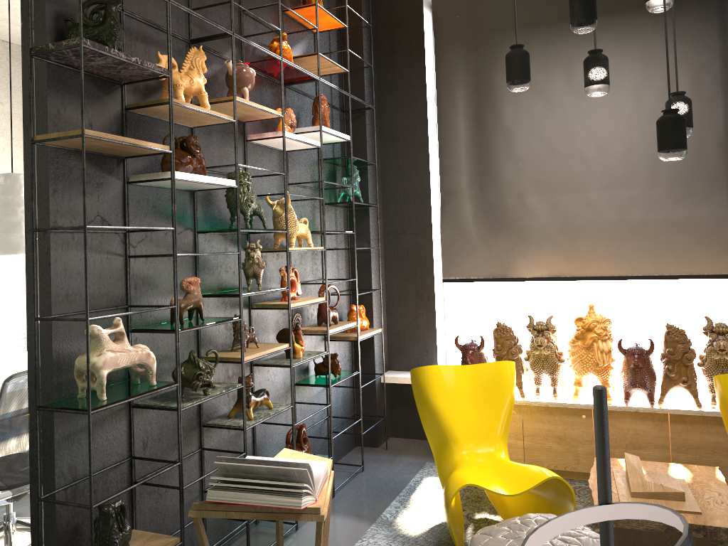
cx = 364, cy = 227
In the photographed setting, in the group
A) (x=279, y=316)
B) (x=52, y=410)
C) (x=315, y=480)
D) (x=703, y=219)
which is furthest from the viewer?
(x=703, y=219)

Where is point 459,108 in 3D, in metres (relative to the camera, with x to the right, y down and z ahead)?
(0.78, -0.97, 5.14)

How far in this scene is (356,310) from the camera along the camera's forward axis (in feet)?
15.0

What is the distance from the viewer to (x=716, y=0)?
446cm

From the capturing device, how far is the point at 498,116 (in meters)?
5.00

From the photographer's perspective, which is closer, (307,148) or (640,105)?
(307,148)

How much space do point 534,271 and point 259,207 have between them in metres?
2.40

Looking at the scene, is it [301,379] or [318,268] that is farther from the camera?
[318,268]

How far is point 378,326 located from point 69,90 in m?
3.23

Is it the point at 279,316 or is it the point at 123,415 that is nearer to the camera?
the point at 123,415

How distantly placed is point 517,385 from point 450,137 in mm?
2046

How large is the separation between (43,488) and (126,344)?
62 cm

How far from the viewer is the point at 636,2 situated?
4.66 meters

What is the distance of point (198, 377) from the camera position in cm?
282

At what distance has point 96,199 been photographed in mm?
2694

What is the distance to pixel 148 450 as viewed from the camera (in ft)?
9.56

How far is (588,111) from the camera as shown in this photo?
477 centimetres

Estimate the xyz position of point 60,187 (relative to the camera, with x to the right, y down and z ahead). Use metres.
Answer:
(-1.22, -0.16, 2.52)

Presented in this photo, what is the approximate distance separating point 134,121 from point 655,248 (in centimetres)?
365

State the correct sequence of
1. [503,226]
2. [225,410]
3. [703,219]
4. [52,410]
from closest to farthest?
[52,410] → [225,410] → [703,219] → [503,226]

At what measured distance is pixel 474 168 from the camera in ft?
16.8

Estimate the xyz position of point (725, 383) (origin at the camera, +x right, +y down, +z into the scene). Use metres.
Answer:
(1.88, 0.81, 3.27)

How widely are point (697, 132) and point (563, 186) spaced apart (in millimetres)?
982
